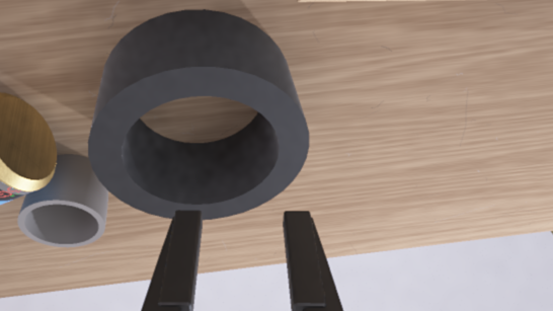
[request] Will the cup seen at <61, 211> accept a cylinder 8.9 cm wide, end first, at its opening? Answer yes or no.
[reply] no
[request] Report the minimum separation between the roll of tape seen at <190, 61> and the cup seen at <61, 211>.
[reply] 2.7 cm
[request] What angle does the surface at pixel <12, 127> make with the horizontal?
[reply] 90°
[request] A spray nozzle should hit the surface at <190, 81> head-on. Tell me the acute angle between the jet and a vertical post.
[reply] 0°
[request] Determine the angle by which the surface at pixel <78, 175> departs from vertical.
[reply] 4°
